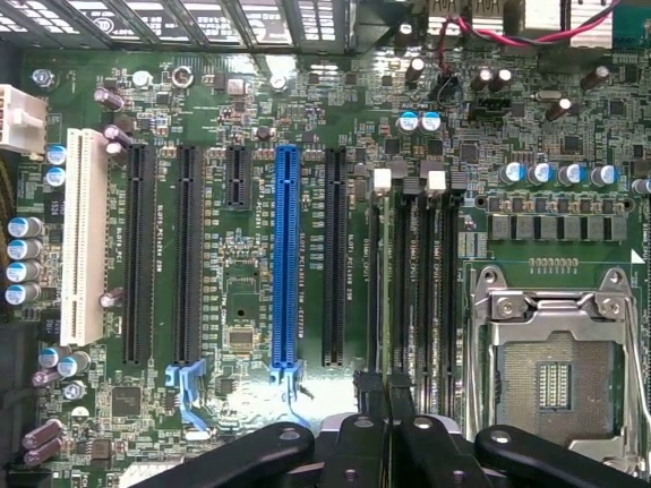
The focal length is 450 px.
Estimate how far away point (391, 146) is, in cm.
19.3
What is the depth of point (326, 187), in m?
0.187
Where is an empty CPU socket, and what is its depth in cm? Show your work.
Location: (555, 376)
Endpoints: (482, 360), (633, 364)
Apparent size = √((633 − 482)² + (364 − 360)²) = 151 px
Actual size ≈ 6.7 cm
Distance from the camera = focal length × actual size / apparent size = 450 × 6.7 / 151 = 20.0 cm
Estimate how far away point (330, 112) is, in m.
0.193
